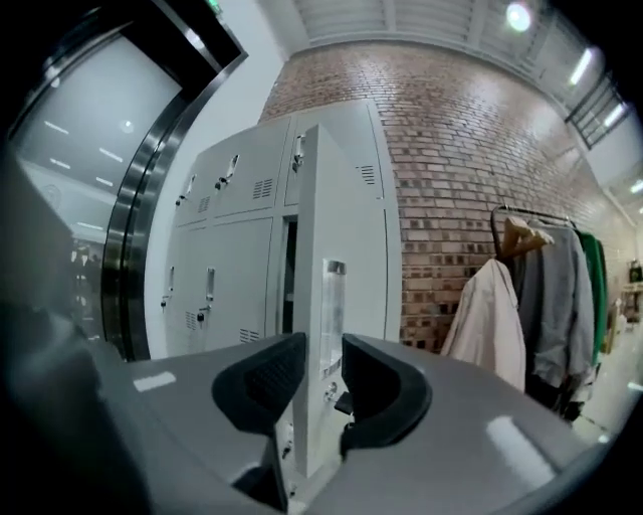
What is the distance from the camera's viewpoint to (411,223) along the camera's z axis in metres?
0.704

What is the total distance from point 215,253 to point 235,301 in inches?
6.87

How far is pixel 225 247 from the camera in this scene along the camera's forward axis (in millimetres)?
428

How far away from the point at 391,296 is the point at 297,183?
376 mm

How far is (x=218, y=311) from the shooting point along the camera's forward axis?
403 millimetres

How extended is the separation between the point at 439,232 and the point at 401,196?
0.278 metres

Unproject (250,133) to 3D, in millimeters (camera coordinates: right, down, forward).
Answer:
(-306, -527, 505)

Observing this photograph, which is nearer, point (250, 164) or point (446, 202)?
point (250, 164)

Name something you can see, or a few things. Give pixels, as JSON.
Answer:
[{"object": "locker door", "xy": [346, 221]}]

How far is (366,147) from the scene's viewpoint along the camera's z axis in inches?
14.61

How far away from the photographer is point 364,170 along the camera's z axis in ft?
1.191

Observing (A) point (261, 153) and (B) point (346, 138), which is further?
(A) point (261, 153)

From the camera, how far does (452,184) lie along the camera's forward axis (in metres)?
0.680

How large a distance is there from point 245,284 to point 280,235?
0.167 meters

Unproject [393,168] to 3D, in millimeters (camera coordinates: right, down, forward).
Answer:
(414, -519, 769)

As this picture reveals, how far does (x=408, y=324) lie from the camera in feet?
2.099

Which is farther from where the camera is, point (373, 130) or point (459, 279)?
point (459, 279)

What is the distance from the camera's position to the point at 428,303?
2.068ft
